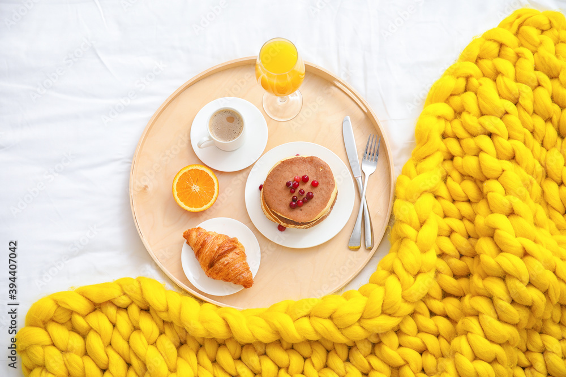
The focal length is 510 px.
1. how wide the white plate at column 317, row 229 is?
17.9 cm
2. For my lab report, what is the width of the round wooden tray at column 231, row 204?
43.6 cm
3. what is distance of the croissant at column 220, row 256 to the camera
78.6 cm
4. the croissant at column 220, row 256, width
7.2 cm
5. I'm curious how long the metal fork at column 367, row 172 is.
19.0 cm
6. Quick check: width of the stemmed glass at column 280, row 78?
7.3 cm
